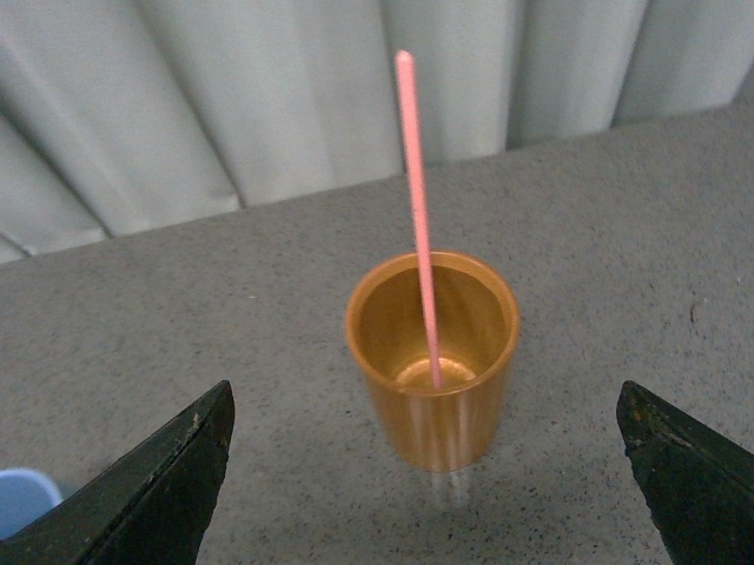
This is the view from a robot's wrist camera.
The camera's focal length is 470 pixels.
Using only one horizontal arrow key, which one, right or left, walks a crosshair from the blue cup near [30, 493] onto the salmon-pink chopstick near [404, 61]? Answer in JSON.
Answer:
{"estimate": "right"}
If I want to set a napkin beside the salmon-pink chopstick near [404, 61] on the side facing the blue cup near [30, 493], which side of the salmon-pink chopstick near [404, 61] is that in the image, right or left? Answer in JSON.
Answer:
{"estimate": "left"}
